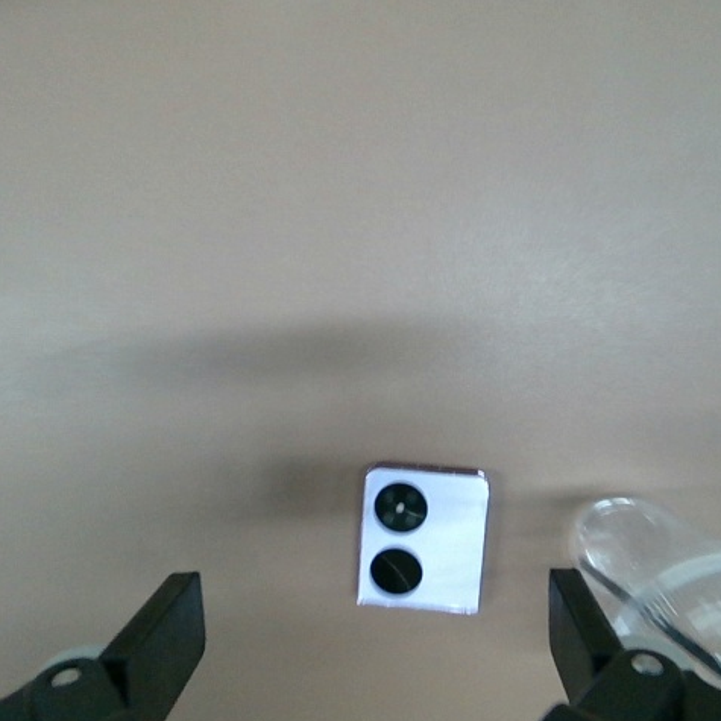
Is the phone's width bigger than 50 millimeters?
Answer:
Yes
